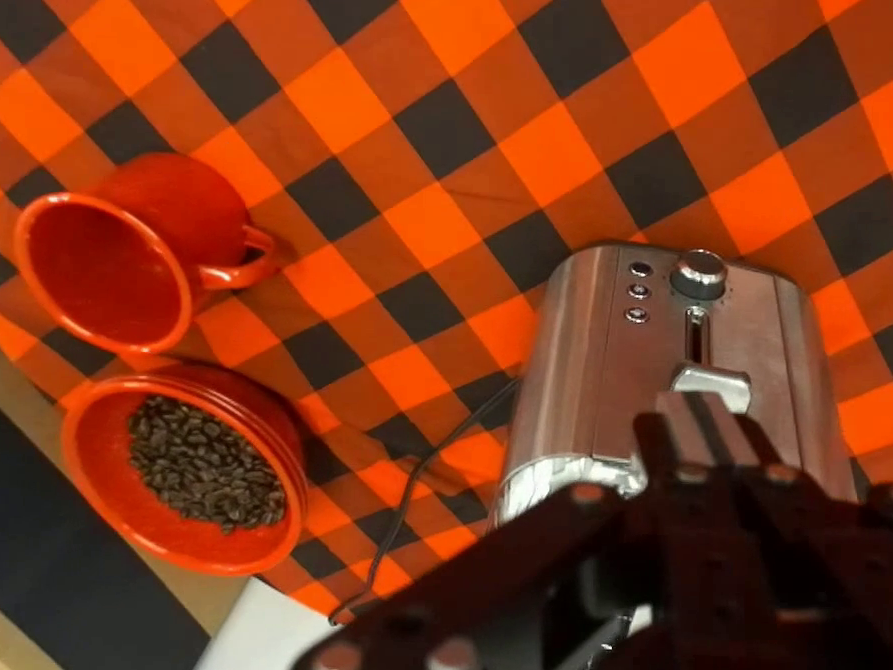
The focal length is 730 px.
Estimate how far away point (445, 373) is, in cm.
47.9
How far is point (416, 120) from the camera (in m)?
0.385
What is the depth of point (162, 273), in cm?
44.2
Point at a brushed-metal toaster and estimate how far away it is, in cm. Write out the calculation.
Location: (661, 318)
Edges: (521, 386), (825, 364)
Apparent span = √((825 - 521)² + (386 - 364)²) = 305 px
Actual span ≈ 14.1 cm
Distance = focal length · actual span / apparent span = 730 · 14.1 / 305 = 33.7 cm
